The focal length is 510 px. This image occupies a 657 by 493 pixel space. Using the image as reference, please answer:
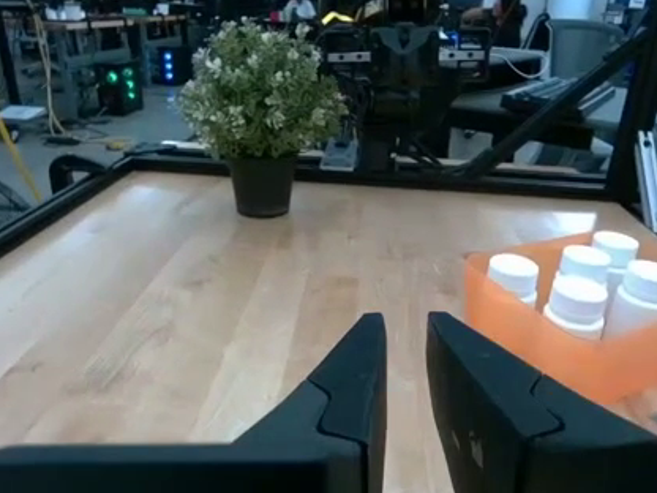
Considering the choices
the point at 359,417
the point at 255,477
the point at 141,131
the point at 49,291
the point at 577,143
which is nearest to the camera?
the point at 255,477

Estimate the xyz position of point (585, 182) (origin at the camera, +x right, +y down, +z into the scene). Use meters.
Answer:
(0.377, -0.094, 0.729)

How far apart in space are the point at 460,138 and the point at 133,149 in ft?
2.018

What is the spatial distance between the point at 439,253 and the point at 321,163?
0.275 metres

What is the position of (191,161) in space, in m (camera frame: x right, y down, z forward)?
(-0.191, -0.119, 0.727)

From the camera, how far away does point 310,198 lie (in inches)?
26.14

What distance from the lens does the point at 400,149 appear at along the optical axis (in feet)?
2.418

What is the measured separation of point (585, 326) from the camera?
32.6 centimetres

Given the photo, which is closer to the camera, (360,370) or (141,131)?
(360,370)

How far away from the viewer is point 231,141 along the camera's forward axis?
51.9cm

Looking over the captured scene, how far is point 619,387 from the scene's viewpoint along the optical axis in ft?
1.079

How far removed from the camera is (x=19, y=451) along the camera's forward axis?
0.037 m

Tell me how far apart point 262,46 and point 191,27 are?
410.2 centimetres

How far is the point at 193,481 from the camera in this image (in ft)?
0.119

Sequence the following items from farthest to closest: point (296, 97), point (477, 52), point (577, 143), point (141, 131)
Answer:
point (141, 131) → point (577, 143) → point (477, 52) → point (296, 97)

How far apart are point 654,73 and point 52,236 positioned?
0.724 m

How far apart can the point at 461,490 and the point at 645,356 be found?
30.5 centimetres

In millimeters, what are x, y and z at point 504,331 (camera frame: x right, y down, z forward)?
(121, 58, 345)

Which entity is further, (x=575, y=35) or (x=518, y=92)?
(x=575, y=35)

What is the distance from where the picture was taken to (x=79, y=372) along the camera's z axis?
0.350 meters

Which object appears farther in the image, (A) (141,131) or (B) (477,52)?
(A) (141,131)

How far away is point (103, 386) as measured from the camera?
33.8 centimetres

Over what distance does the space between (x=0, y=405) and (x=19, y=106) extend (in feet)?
12.113
